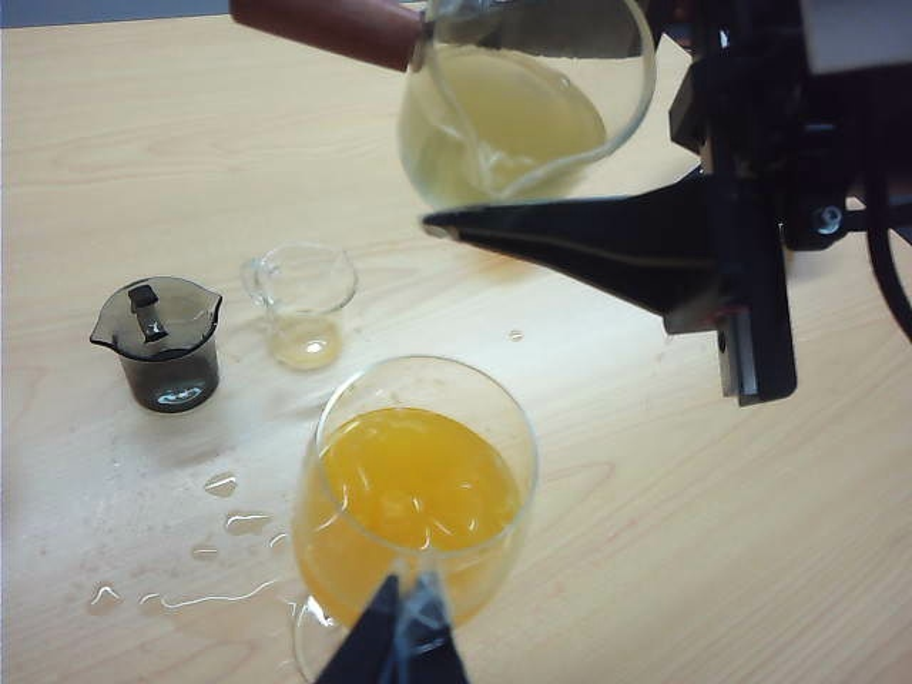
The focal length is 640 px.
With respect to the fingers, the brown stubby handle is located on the left.
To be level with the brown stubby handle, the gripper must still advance 11.5cm.
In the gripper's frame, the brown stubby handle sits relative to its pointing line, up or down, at 6.9cm up.
